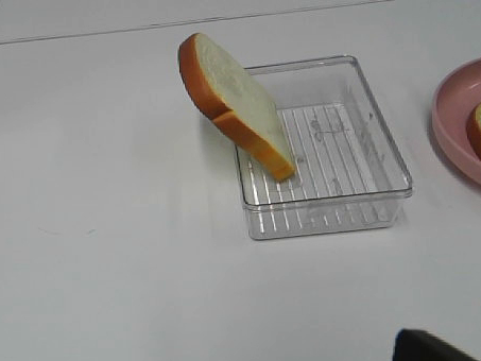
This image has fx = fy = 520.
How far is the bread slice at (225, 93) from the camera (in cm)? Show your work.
Actual span: about 14.5 cm
Edge pixels: (179, 47), (294, 162)
Span in pixels = sqrt((294 - 179)^2 + (162 - 47)^2) = 163 px
Distance = focal length * actual span / span in pixels = 520 * 14.5 / 163 = 46.3 cm
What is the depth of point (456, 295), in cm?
39.7
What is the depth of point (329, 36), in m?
0.63
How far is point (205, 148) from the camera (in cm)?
53.0
